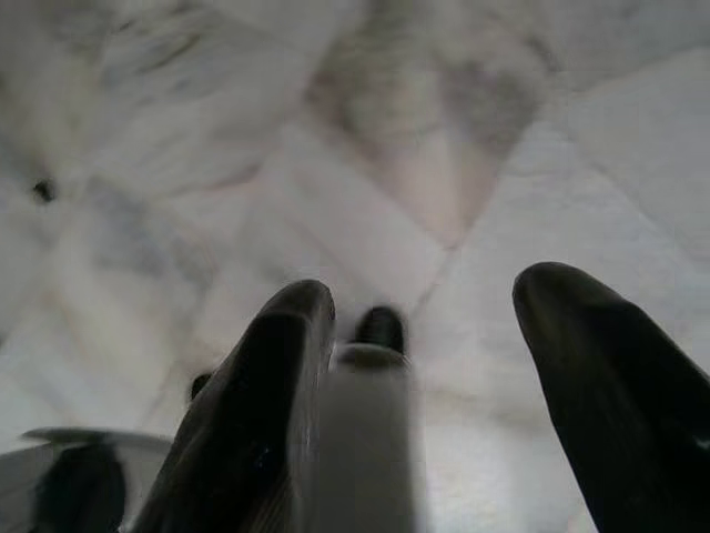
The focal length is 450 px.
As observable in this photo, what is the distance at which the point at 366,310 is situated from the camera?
64.6 centimetres

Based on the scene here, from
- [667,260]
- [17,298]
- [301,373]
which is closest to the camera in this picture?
[301,373]

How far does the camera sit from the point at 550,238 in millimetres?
625

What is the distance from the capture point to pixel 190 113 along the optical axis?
79.3 centimetres

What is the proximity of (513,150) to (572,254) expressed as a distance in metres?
0.168

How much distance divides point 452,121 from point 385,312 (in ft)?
0.948

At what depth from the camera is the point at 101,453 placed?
368 mm

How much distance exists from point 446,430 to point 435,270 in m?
0.224

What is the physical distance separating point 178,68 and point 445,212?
0.573 meters

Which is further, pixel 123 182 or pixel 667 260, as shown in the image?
pixel 123 182

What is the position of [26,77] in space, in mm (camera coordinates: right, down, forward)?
(-650, -363, 880)

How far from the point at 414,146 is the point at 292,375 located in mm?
620

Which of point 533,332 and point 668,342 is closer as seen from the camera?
point 668,342

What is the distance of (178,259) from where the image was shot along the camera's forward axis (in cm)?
68.9

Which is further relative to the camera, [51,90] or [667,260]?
[51,90]

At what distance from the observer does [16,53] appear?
0.885 m

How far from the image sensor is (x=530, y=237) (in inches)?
24.70

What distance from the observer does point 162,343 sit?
0.682m

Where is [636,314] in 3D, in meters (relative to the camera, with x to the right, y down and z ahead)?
(0.045, 0.009, 0.073)

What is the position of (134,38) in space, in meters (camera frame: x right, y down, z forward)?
(-0.425, -0.428, 0.857)

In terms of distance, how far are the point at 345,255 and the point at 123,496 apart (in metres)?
0.392

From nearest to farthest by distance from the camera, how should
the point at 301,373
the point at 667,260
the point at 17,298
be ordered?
1. the point at 301,373
2. the point at 667,260
3. the point at 17,298

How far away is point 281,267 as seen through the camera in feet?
2.160
